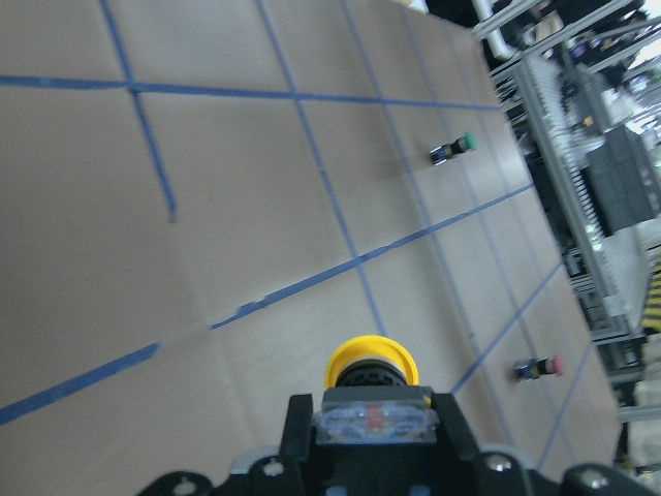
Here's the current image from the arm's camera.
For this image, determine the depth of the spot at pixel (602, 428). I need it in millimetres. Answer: 1216
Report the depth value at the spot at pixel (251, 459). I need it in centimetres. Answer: 11.8
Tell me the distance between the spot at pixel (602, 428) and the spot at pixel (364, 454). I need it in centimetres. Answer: 134.5
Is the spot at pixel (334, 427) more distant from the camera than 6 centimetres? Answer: Yes
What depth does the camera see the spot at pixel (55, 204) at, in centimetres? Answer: 37.3
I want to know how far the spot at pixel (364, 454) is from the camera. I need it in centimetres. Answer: 12.5
